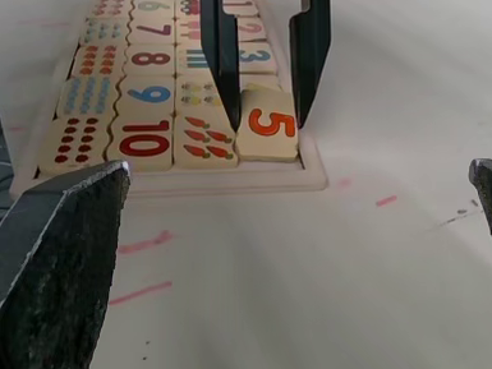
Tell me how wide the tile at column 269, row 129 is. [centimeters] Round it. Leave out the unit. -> 3
